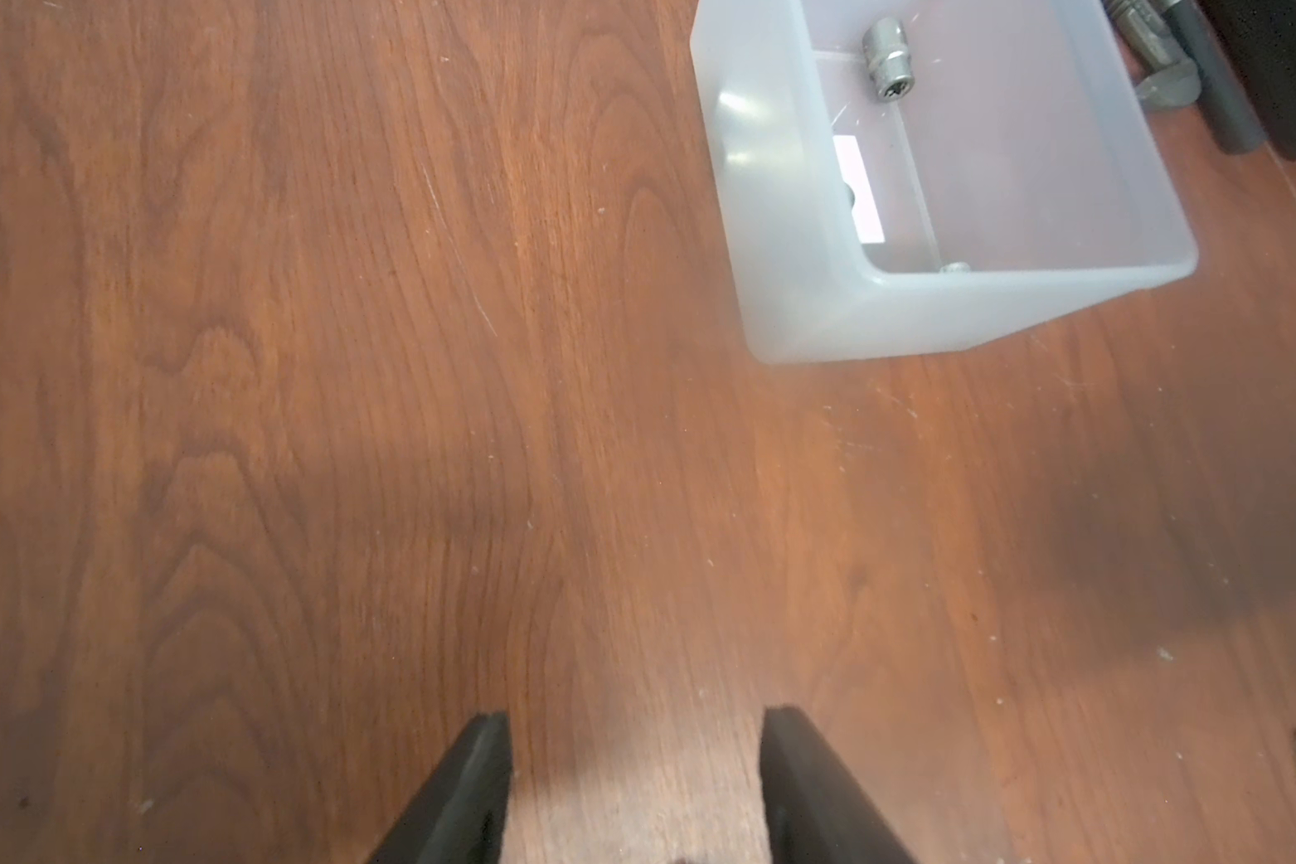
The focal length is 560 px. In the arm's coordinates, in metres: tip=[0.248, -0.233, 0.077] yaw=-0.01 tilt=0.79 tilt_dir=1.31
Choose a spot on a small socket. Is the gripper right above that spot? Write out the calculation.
Small socket: pixel (887, 54)
Where the gripper would land: (584, 669)
Error right in the image ≈ 0.115 m
Error up in the image ≈ 0.216 m
Image right, in the arm's axes = (cos(yaw), sin(yaw)) = (cos(-0.01), sin(-0.01)) = (1.000, -0.010)
Image up, in the arm's axes = (-sin(yaw), cos(yaw)) = (0.010, 1.000)
Move = error right × image right + error up × image up = 0.115 × (1.000, -0.010) + 0.216 × (0.010, 1.000) = (0.117, 0.215) m
Goal = tip + move = (0.248, -0.233) + (0.117, 0.215) = (0.365, -0.018) m
Distance to move = √(0.117² + 0.215²) = 0.245 m
Lined up (within 0.02 m)? 0.245 ≥ 0.02, so no
